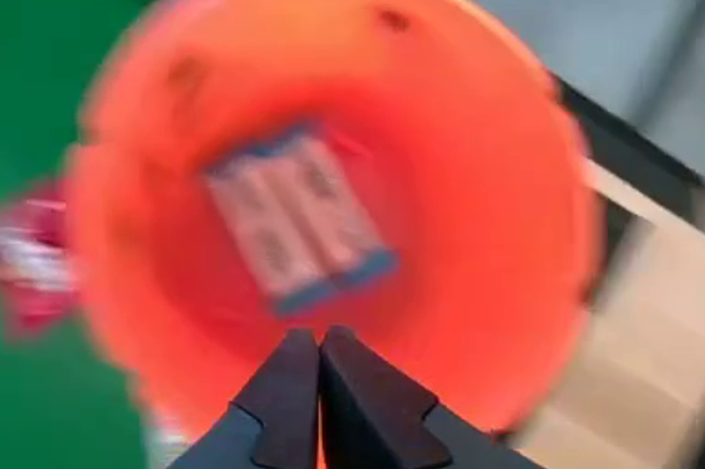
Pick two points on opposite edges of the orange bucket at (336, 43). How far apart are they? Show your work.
Physical span ≈ 17.3 cm
Opposite edges: (70, 200), (587, 187)
Span in pixels = √((587 - 70)² + (200 - 187)²) = 517 px
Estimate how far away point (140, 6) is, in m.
0.317
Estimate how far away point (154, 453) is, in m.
0.320
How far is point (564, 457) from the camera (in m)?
0.350
